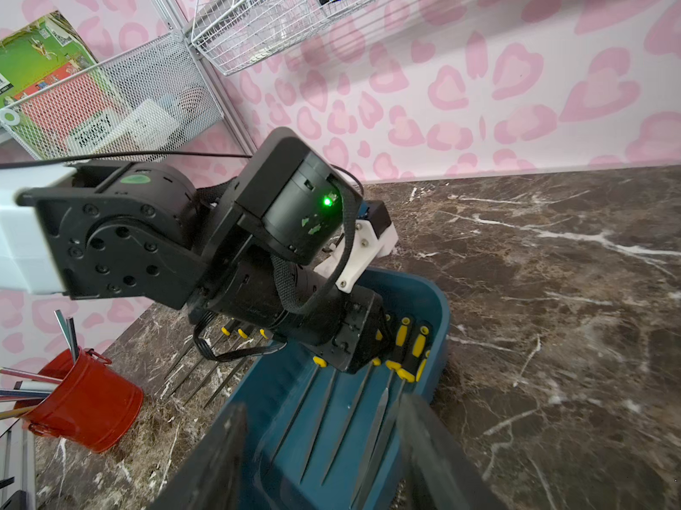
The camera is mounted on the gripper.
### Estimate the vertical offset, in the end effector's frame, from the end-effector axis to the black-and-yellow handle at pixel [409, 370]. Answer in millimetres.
down: 131

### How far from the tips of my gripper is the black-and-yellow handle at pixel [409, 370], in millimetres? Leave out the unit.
212

